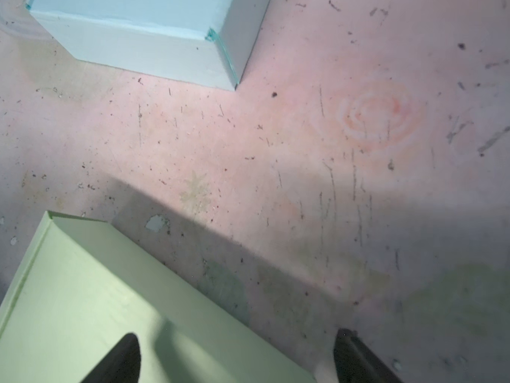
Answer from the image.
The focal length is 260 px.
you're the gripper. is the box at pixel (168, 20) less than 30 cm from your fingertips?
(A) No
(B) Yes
(B)

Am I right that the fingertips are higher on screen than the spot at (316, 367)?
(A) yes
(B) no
(A)

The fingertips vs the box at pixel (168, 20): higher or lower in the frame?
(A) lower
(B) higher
(A)

